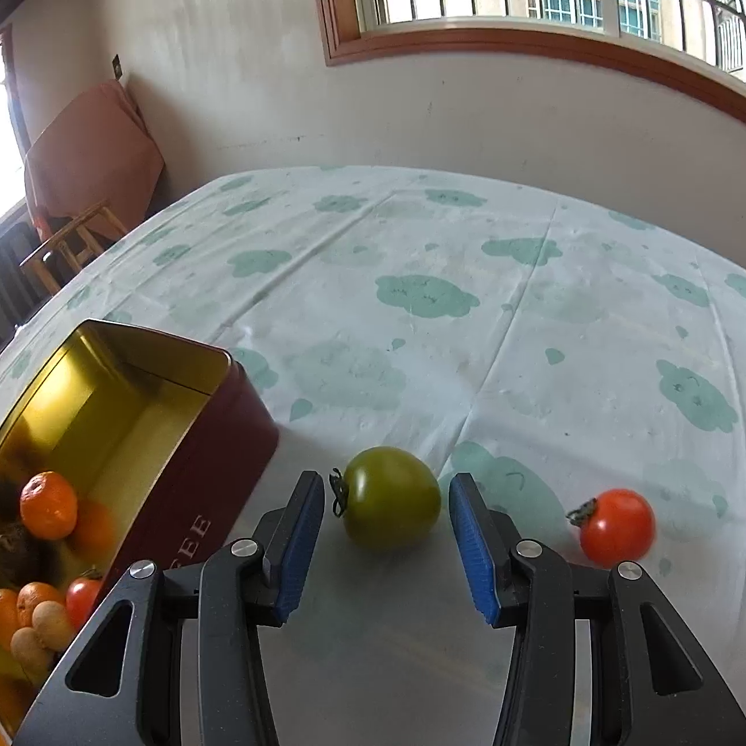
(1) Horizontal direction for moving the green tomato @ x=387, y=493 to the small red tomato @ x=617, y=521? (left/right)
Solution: right
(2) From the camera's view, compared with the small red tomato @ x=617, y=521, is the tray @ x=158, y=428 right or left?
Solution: left
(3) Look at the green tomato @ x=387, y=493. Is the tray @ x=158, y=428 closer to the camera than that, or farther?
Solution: farther
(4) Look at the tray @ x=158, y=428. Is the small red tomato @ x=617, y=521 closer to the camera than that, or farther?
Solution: closer
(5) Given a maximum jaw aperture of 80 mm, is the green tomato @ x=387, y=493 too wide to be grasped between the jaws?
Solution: no
